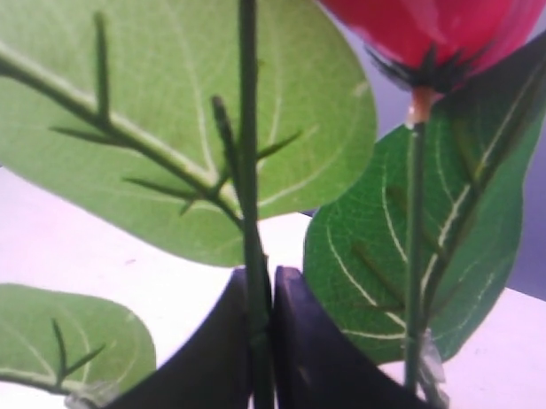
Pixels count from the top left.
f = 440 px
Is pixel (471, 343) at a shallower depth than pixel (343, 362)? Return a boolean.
false
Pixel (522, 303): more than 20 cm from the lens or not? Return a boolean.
true
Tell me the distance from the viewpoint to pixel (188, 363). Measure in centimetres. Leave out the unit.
7.3
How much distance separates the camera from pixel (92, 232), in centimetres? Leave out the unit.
53.2
